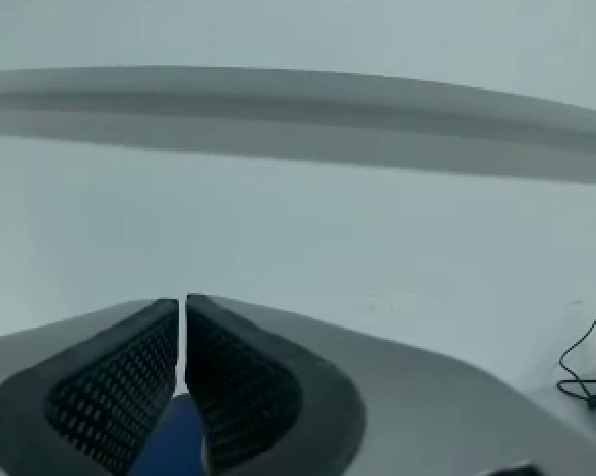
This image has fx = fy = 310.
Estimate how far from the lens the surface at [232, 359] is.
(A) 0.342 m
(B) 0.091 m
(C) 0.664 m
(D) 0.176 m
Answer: (B)
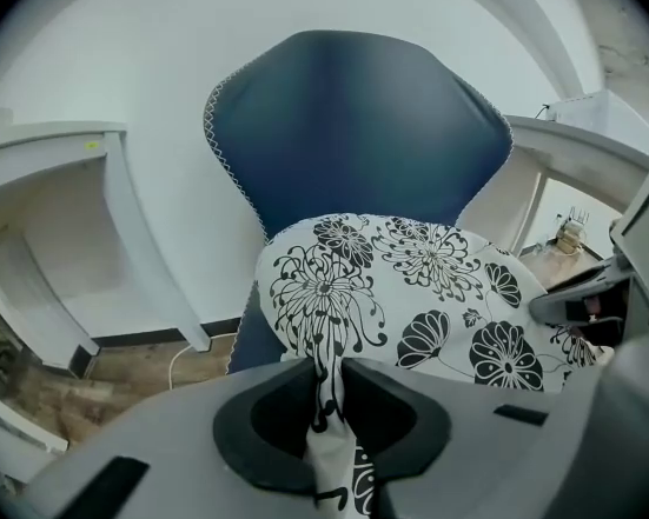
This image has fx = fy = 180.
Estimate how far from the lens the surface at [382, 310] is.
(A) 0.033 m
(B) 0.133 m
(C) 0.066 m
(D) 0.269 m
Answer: (B)
